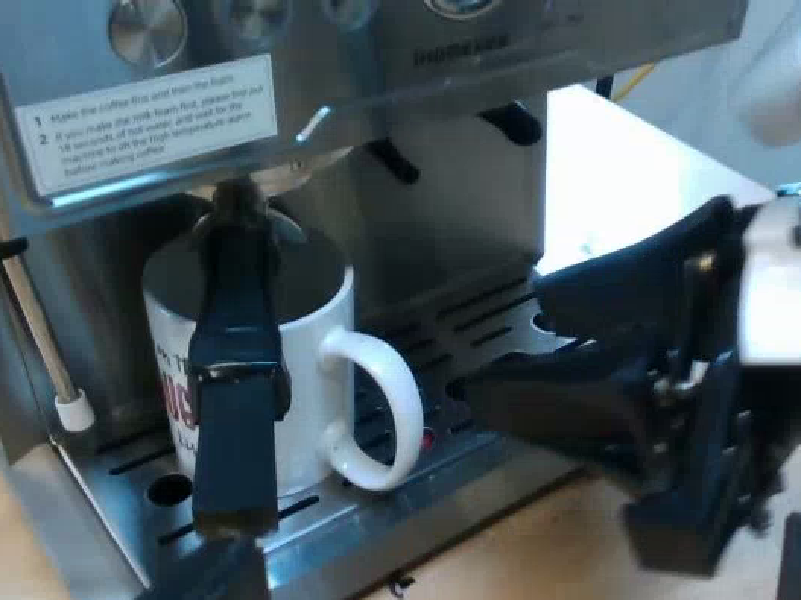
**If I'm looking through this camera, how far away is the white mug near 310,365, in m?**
~0.358 m

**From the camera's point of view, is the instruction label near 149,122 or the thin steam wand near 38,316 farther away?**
the thin steam wand

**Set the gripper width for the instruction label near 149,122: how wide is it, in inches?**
~0.9 in

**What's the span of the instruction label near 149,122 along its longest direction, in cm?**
~6.9 cm

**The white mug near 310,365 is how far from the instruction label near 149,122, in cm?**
~12.9 cm

